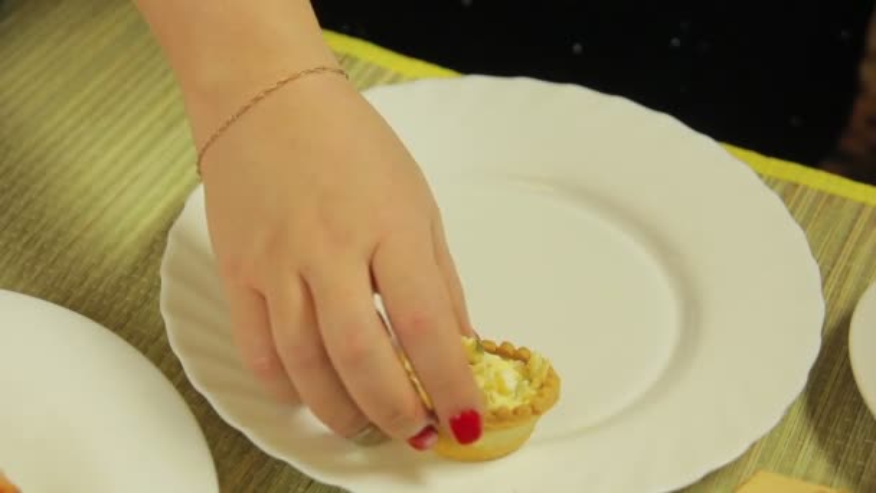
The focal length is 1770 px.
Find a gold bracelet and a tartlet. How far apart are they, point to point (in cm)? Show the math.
Gold bracelet: at (260, 98), depth ≈ 63.6 cm
Tartlet: at (503, 398), depth ≈ 63.2 cm
Difference in the image plane ≈ 13.9 cm
Depth difference = 63.6 − 63.2 = 0.4 cm
Distance = √(difference in the image plane² + depth difference²) = √(13.9² + 0.4²) = 13.9 cm
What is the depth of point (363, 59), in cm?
84.8
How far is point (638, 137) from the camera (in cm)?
76.0
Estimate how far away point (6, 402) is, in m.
0.638
